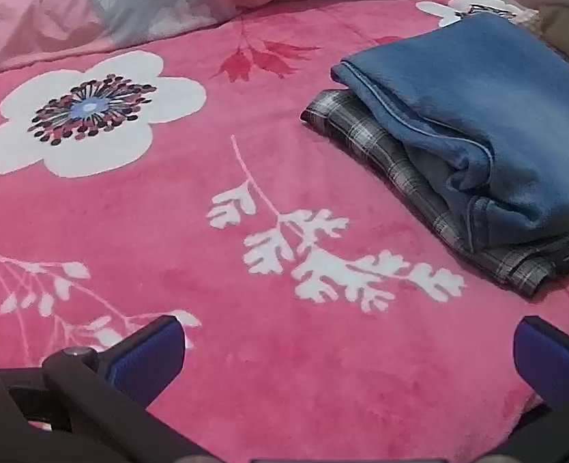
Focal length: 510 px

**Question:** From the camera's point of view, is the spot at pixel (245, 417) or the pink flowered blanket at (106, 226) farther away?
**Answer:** the pink flowered blanket at (106, 226)

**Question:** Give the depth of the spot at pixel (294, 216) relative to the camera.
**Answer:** 0.350 m

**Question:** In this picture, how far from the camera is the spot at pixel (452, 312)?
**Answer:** 0.283 m

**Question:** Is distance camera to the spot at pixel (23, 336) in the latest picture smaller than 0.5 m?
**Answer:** yes

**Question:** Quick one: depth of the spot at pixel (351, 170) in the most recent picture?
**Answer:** 0.392 m

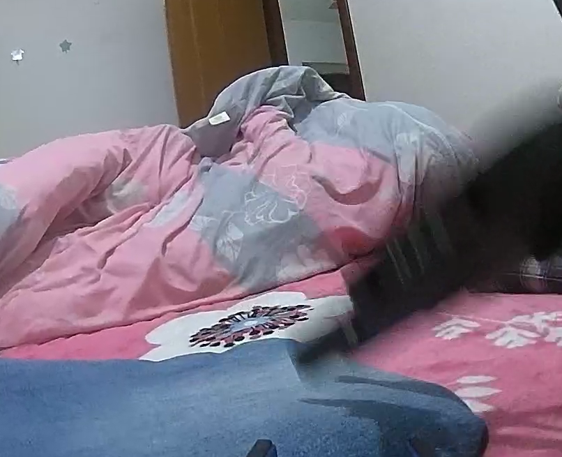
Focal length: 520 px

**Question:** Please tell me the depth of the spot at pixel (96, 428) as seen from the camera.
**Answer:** 0.185 m

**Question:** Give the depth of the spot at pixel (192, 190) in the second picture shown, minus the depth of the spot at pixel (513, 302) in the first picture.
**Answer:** 0.622 m

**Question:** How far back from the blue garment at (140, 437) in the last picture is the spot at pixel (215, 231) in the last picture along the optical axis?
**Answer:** 0.546 m

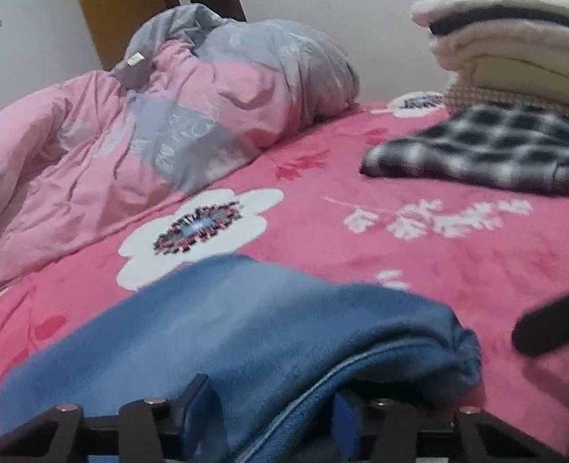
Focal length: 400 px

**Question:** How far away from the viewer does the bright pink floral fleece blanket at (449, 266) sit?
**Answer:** 0.273 m

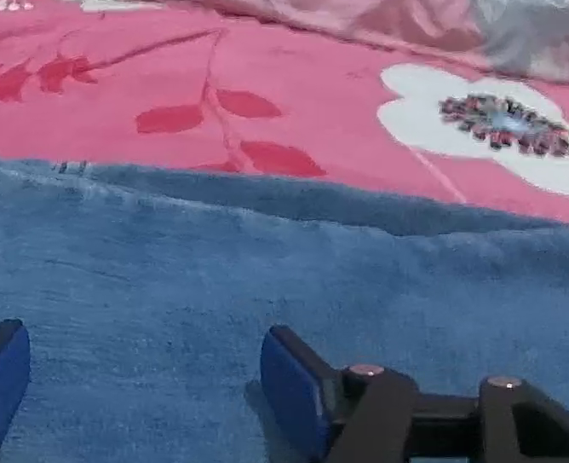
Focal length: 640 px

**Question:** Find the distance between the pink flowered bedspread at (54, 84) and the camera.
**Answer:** 0.415 m

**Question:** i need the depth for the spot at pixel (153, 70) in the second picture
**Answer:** 2.731 m

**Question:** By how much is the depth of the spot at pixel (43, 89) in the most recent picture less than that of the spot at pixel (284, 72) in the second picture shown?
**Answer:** 0.675 m

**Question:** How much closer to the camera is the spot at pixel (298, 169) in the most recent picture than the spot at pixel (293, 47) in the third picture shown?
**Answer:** 0.433 m

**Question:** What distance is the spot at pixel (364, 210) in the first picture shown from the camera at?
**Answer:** 0.354 m

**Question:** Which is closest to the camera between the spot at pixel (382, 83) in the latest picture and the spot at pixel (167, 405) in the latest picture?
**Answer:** the spot at pixel (167, 405) in the latest picture

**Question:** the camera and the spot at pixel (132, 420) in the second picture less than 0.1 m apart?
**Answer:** no

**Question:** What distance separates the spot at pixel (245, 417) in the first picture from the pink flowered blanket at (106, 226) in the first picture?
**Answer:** 0.178 m

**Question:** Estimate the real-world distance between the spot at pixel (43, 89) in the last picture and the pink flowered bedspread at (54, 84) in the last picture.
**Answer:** 0.013 m

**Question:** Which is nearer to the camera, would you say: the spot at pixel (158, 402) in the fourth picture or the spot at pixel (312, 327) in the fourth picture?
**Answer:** the spot at pixel (158, 402) in the fourth picture

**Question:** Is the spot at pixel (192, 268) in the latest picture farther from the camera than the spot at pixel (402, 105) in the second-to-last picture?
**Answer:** no

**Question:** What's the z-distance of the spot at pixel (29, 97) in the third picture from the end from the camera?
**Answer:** 2.441 m

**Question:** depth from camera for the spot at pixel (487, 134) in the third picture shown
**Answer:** 0.458 m

